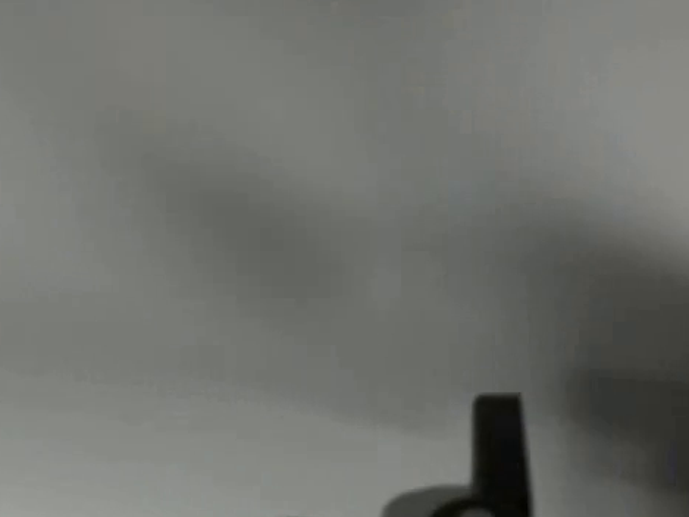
| distance from camera to point <538, 96> | 160 mm. |
| range delta point <542, 500> minus point <551, 141> | 34 mm. |
| farther item, point <660, 31> vs point <94, 93> | Point <94, 93>. |
| point-to-point distance point <556, 287>–point <660, 31> | 45 mm. |
| direct distance point <542, 500>–point <538, 96> | 80 mm. |
| point <556, 287> distance from viewpoint | 175 mm. |
| camera range to point <309, 35> | 165 mm. |
